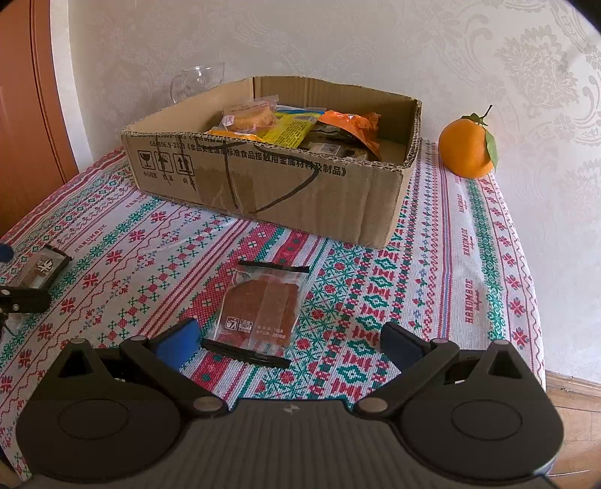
<question>Is it the spot at <198, 283> or the leaf at <491, 148> that's closer to the camera? Reply in plain English.</question>
<answer>In the comparison between the spot at <198, 283> and the leaf at <491, 148>, the closer to the camera is the spot at <198, 283>.</answer>
<question>I want to know how far the shallow cardboard box at <286, 188> is from the camera. Reply in plain English.</question>
<answer>Seen from the camera, the shallow cardboard box at <286, 188> lies at a depth of 17.9 centimetres.</answer>
<question>Can you tell me which is farther away, the patterned tablecloth at <413, 286> or the spot at <337, 87>? Reply in plain English.</question>
<answer>When the patterned tablecloth at <413, 286> and the spot at <337, 87> are compared by camera distance, the farther is the spot at <337, 87>.</answer>
<question>Which is farther from the spot the photo was taken from, the spot at <67, 356> or the spot at <239, 142>? Reply in plain English.</question>
<answer>Of the two, the spot at <67, 356> and the spot at <239, 142>, the farther is the spot at <239, 142>.</answer>
<question>How far away does the spot at <209, 31> sit from the point where this was shot? Reply in plain English.</question>
<answer>The depth of the spot at <209, 31> is 37.9 centimetres.</answer>
<question>Now find how far the shallow cardboard box at <286, 188> is from the leaf at <491, 148>. Reply in plain English.</question>
<answer>Measured in 3D, the distance from the leaf at <491, 148> to the shallow cardboard box at <286, 188> is 28.4 centimetres.</answer>
